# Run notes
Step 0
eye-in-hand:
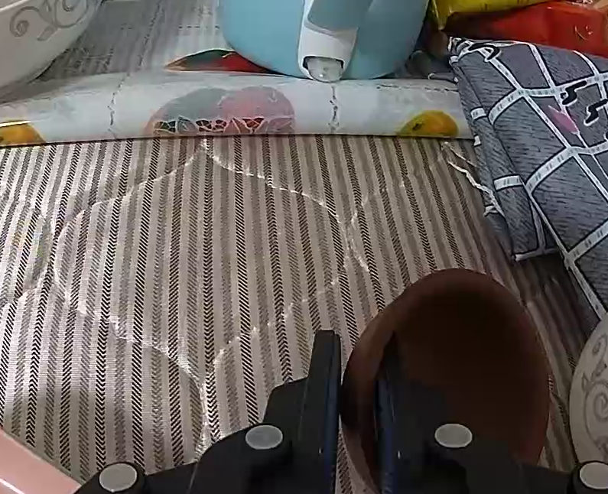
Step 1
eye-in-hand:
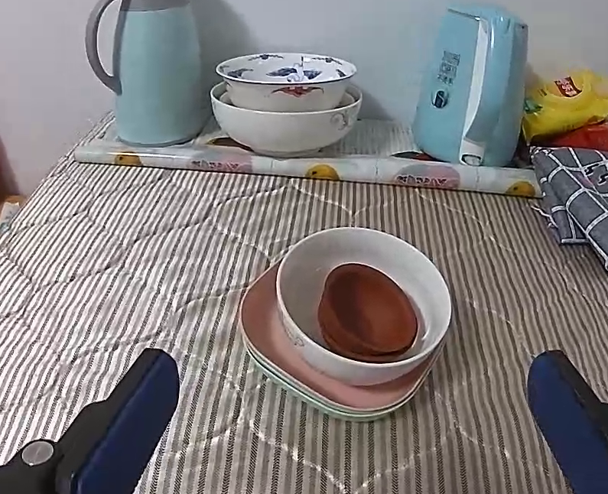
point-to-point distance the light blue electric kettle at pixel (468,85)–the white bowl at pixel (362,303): 0.34 m
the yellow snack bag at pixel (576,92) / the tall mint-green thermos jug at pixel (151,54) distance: 0.59 m
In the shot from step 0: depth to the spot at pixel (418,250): 0.24 m
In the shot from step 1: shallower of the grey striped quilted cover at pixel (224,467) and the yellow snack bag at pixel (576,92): The grey striped quilted cover
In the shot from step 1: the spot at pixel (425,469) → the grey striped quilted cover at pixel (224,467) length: 0.14 m
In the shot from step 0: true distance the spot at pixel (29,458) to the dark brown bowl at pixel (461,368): 0.14 m
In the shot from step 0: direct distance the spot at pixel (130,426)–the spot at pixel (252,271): 0.09 m
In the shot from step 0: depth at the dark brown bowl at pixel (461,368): 0.12 m
